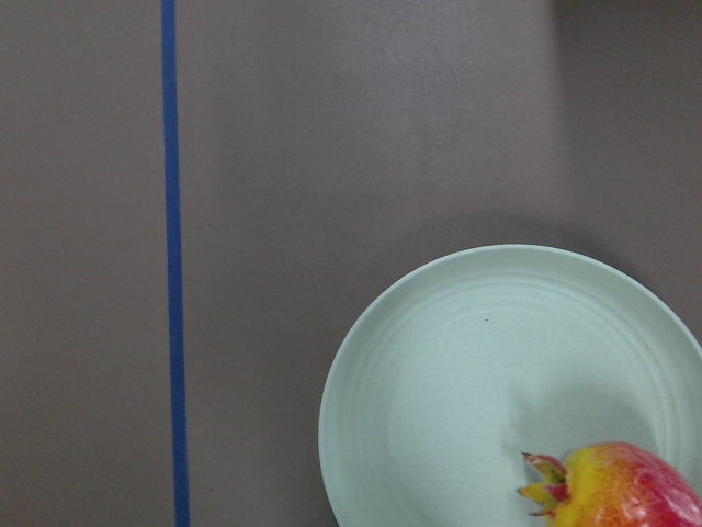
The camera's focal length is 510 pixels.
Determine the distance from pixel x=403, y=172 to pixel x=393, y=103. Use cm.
4.6 cm
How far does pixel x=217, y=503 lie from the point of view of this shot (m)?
0.330 m
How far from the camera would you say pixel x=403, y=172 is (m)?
0.325 m
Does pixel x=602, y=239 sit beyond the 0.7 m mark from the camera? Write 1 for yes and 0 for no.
0
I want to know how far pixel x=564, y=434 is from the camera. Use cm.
30.6 cm
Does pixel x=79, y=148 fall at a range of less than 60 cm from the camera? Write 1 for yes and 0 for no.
1
